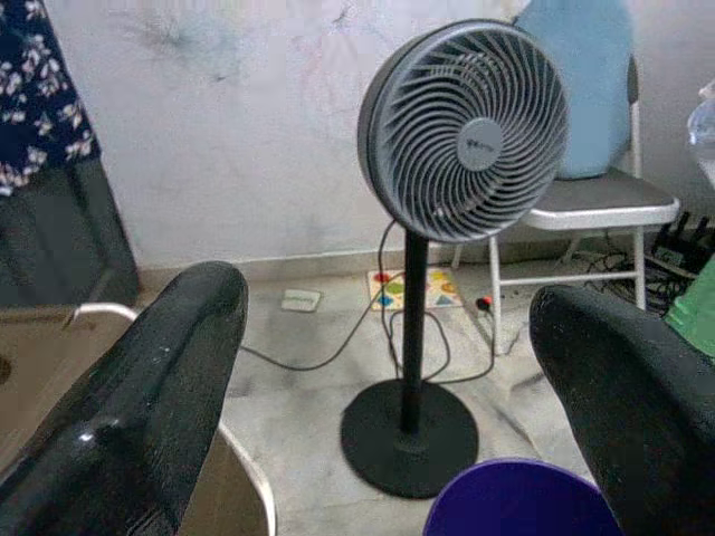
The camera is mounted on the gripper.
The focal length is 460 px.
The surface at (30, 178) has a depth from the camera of 85.3 centimeters.
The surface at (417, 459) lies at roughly 87.8 centimeters from the camera.
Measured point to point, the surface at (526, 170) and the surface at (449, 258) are 88.5 centimeters apart.
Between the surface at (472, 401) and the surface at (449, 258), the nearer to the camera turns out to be the surface at (472, 401).
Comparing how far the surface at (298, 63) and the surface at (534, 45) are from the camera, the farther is the surface at (298, 63).
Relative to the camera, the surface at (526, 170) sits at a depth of 55.7 centimeters.
